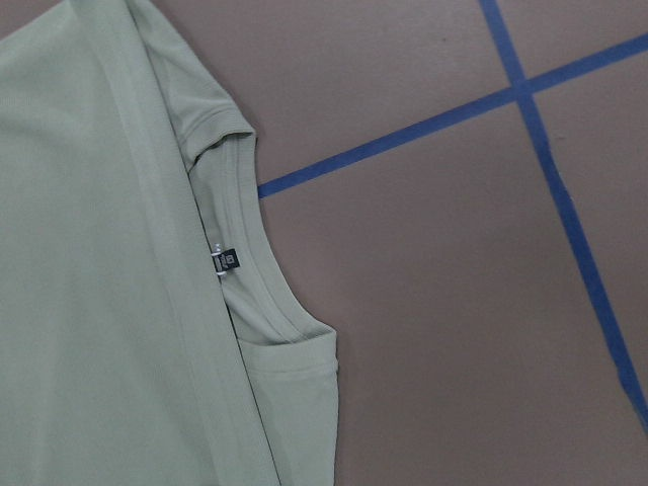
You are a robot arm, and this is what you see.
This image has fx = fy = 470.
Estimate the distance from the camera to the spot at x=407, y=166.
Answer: 31.7 cm.
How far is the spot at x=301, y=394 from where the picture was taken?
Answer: 32.1 cm.
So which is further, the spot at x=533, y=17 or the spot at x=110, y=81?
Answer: The spot at x=110, y=81.
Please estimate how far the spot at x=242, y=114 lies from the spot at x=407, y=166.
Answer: 12.7 cm.
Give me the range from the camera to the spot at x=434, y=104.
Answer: 31.5 cm.
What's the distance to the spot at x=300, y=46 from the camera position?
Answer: 33.9 cm.
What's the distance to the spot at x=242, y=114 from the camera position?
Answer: 34.5 cm.
